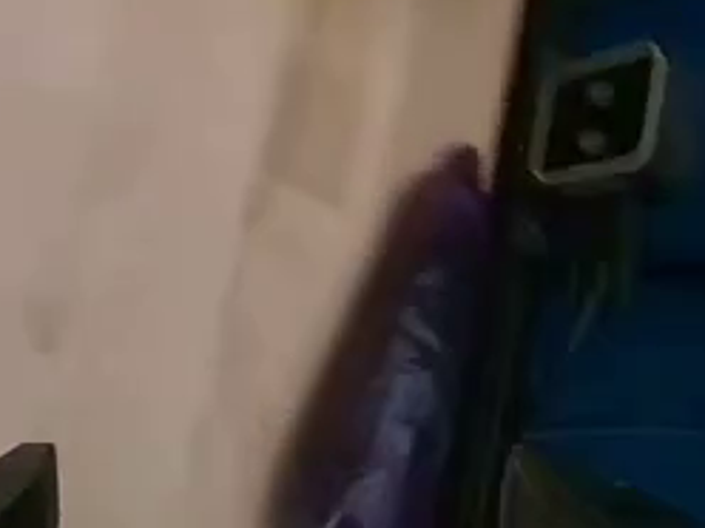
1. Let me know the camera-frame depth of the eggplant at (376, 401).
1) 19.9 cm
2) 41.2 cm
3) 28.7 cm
3
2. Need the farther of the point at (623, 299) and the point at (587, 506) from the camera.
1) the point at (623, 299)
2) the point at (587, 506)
1
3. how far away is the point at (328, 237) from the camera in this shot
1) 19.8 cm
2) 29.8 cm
2
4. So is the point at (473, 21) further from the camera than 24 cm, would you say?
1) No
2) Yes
2
